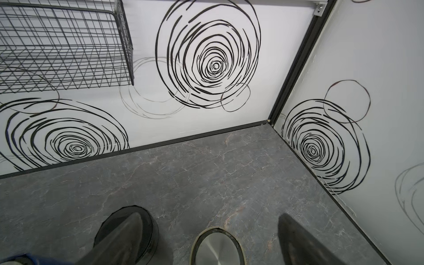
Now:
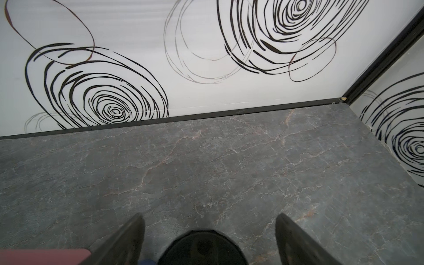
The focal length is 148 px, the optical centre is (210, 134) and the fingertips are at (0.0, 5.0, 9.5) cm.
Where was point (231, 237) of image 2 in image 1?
[180, 237]
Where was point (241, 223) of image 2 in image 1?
[188, 225]
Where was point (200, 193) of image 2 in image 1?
[155, 208]
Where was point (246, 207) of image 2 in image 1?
[193, 212]
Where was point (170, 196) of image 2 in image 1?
[128, 215]
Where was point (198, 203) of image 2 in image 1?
[153, 216]
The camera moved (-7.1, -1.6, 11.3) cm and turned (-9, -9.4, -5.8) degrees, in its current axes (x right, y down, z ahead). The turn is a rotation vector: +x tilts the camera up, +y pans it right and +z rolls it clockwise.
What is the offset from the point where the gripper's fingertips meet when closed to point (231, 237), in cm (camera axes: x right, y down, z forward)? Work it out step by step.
Same point in image 1: (180, 237)
Lens distortion: small
Without the rotation = (180, 237) rotated by (9, 9.4, 5.8) degrees = (198, 202)
Shift in y = 202 - 237 = -35 px
Pixels from centre = 202 - 134 = 68 px
Depth = (focal length × move down - pixels from centre × move ahead) / shift = (148 × (-1.6) - 68 × 11.3) / (-35) = (-236.8 - 768.4) / (-35) = -1005.2 / (-35) = 28.7 cm
Right of the camera ≈ 4.0 cm
Down from the camera ≈ 18.7 cm
Offset = (right, down, depth) - fingertips = (4.0, 18.7, 28.7) - (0.0, 5.0, 9.5) = (4.0, 13.7, 19.2) cm
Between the fingers? no
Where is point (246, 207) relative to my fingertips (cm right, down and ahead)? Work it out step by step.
Same point in image 1: (193, 212)
Lens distortion: small
Without the rotation = (193, 212) rotated by (9, 9.4, 5.8) degrees = (212, 183)
Shift in x = 212 - 246 = -34 px
Pixels from centre = 212 - 210 = 2 px
Depth = (focal length × move right - pixels from centre × move ahead) / shift = (148 × (-7.1) - 2 × 11.3) / (-34) = (-1050.8 - 22.6) / (-34) = -1073.4 / (-34) = 31.6 cm
Right of the camera ≈ 7.7 cm
Down from the camera ≈ 14.5 cm
Offset = (right, down, depth) - fingertips = (7.7, 14.5, 31.6) - (0.0, 5.0, 9.5) = (7.7, 9.5, 22.1) cm
Between the fingers? no
